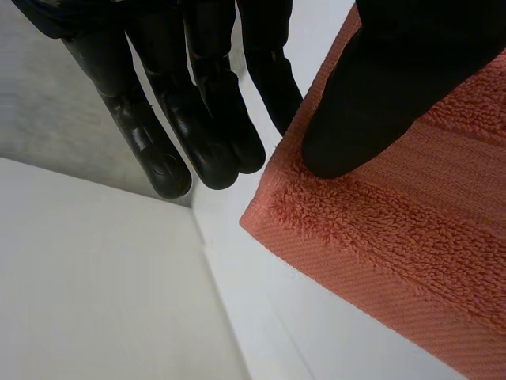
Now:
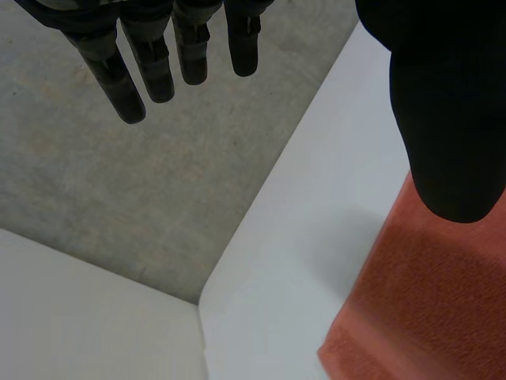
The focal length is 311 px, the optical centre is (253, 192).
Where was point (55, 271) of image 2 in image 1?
[16, 182]
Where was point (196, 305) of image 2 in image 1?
[190, 208]
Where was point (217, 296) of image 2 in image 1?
[211, 193]
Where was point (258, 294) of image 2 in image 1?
[257, 179]
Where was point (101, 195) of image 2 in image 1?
[51, 87]
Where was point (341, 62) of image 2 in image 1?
out of view
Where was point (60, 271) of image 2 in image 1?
[22, 182]
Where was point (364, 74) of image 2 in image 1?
out of view
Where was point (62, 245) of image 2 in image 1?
[19, 154]
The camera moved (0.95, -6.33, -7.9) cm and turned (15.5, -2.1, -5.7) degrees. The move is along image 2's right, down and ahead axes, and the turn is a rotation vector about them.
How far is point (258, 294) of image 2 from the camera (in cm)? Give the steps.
Match in image 1: (257, 179)
Lens distortion: small
Corrected for the turn = (257, 179) rotated by (-15.5, 2.1, 5.7) degrees = (266, 265)
Shift in y = 265 − 294 = -29 px
Pixels from centre = 265 − 192 = 73 px
Depth = (focal length × move down − pixels from centre × move ahead) ÷ shift = (311 × (-6.33) − 73 × (-7.9)) ÷ (-29) = (-1968.63 − (-576.7)) ÷ (-29) = -1391.93 ÷ (-29) = 48.0 cm
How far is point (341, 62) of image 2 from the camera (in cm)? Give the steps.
Match in image 1: out of view, so can't triangulate
Estimated depth ≈ 64.1 cm
